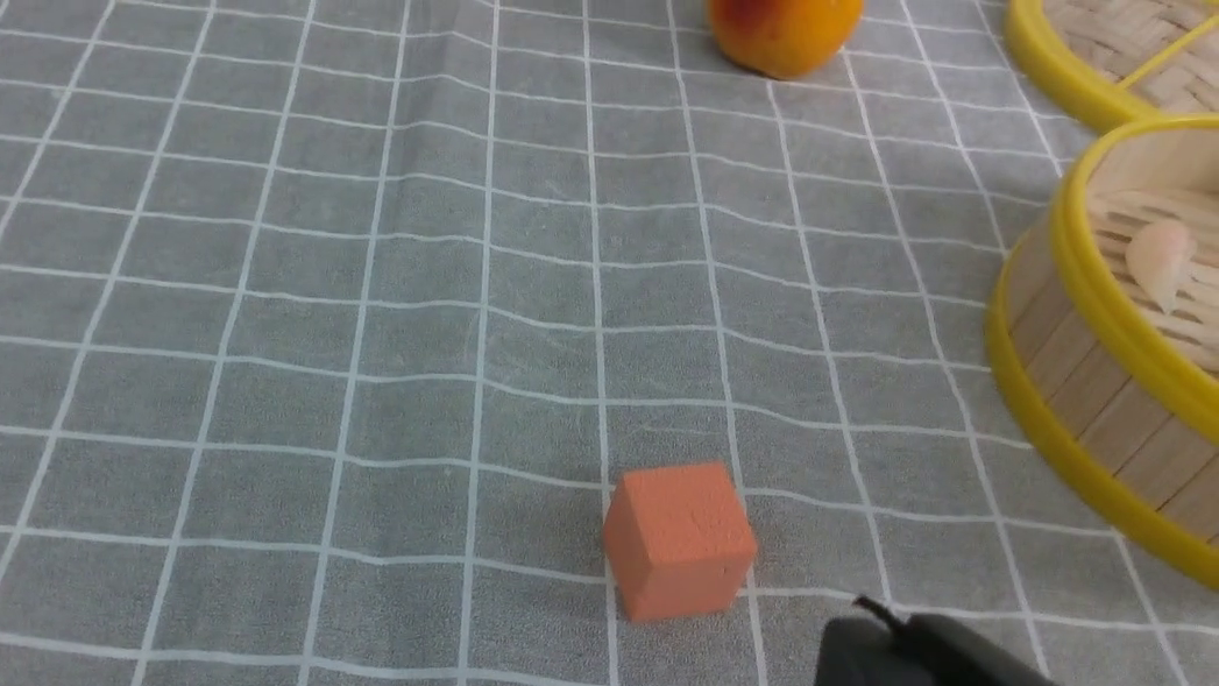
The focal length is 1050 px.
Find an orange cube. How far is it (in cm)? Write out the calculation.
Position in the image: (679, 537)
Opposite edges: (670, 467), (689, 614)
Size in the image = √((689 − 670)² + (614 − 467)²) = 148 px
Real size ≈ 4.8 cm
Depth = focal length × real size ÷ size in the image = 1050 × 4.8 ÷ 148 = 34.1 cm
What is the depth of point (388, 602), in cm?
33.4
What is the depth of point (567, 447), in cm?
38.2
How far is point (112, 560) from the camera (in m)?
0.333
